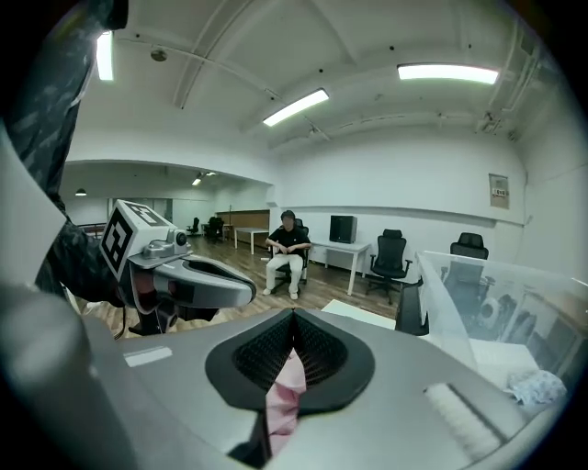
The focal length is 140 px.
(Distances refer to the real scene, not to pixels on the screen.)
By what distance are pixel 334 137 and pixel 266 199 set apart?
97.54 inches

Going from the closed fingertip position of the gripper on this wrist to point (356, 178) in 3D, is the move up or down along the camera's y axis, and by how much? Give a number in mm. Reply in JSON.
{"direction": "up", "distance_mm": 1263}

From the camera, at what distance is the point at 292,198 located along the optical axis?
11.910ft

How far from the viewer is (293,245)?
1.963 meters

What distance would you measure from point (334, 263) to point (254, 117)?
3.782 metres

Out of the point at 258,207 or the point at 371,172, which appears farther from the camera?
the point at 258,207

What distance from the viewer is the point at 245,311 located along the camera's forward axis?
1541 millimetres

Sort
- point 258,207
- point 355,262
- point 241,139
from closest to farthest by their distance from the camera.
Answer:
1. point 355,262
2. point 241,139
3. point 258,207

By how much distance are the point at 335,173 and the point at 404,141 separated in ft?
4.933

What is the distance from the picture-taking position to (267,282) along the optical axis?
1951mm

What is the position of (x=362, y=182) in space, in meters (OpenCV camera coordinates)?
(1.340, -1.110, 2.445)

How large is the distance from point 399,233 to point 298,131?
307.3 cm

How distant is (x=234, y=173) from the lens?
283.3 cm

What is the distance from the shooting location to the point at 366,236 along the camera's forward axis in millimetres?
2590

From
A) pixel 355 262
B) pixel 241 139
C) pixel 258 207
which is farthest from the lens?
pixel 258 207

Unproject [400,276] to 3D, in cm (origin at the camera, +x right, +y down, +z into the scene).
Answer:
(152.0, 54.6, 166.9)

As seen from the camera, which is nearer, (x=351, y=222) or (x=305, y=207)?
(x=351, y=222)

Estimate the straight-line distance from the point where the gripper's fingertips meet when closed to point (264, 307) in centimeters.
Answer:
180.8

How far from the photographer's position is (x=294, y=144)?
3.116 m

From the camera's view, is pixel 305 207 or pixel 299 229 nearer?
pixel 299 229

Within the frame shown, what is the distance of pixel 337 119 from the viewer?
2.157m

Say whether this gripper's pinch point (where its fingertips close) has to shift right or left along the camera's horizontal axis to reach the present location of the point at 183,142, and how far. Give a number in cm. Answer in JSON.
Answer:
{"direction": "left", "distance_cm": 207.6}

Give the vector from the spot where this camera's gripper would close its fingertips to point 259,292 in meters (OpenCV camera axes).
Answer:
(-0.521, 0.771, 1.910)

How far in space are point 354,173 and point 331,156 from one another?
0.704 metres

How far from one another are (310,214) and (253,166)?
73.92 inches

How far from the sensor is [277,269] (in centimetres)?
193.4

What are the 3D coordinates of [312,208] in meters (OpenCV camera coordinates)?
(0.464, -0.739, 3.355)
